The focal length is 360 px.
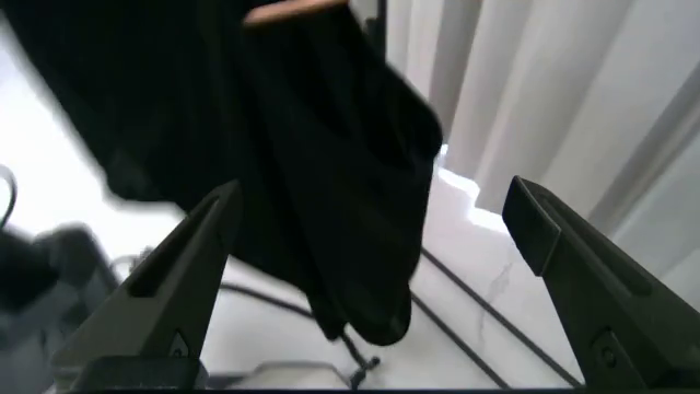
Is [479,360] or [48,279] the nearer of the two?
[48,279]

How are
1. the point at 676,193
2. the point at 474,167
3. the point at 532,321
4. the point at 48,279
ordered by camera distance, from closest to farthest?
1. the point at 48,279
2. the point at 676,193
3. the point at 532,321
4. the point at 474,167

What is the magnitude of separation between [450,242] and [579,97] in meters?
0.573

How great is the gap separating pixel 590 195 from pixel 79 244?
1189mm

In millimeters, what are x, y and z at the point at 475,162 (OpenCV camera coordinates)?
(473, -122, 1299)

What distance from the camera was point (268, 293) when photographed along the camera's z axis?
3.633ft

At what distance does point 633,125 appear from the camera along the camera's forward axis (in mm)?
830

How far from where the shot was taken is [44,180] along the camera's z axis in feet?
4.837

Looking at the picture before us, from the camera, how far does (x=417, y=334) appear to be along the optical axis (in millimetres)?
1027

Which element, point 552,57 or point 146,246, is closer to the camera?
point 552,57

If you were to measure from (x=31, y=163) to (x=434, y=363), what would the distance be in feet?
6.045

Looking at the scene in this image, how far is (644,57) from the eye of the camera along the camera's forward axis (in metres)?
0.752

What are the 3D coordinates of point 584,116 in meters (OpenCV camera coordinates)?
(0.619, -0.206, 0.910)

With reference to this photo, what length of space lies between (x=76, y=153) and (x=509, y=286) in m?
1.836

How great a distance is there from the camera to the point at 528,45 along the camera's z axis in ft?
3.061

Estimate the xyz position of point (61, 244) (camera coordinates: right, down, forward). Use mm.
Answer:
(-360, 62, 443)

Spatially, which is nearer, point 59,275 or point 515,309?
point 59,275

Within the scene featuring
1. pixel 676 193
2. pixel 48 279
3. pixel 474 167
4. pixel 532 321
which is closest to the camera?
pixel 48 279

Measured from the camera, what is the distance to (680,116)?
757 mm

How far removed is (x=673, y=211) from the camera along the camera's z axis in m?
0.849

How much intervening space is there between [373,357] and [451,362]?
215mm

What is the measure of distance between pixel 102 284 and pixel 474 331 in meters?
0.944

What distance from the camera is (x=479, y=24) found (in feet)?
3.321
